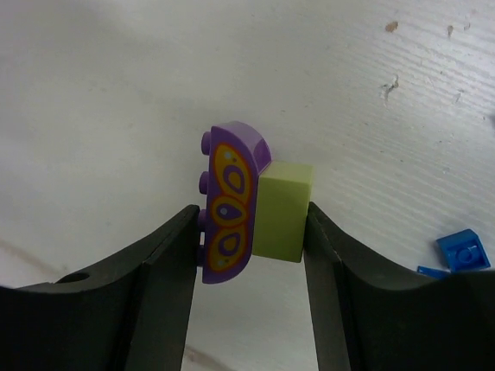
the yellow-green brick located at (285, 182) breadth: 1.8 centimetres
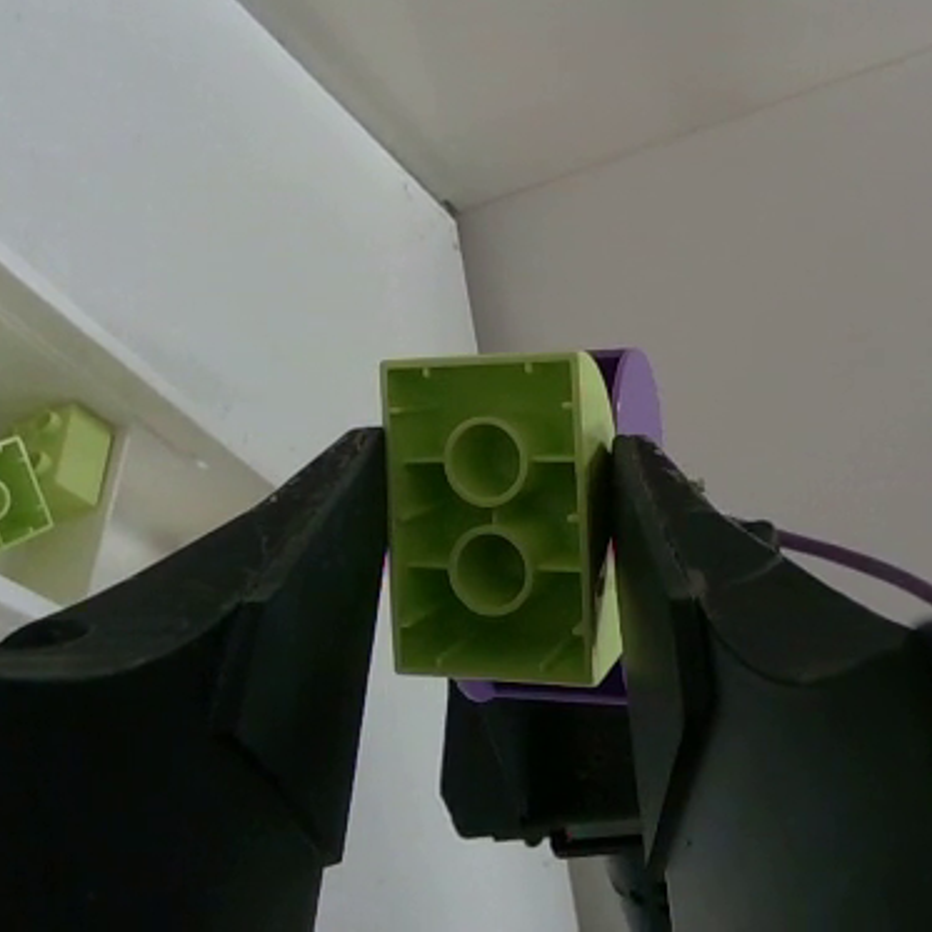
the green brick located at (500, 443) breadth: 2.9 centimetres
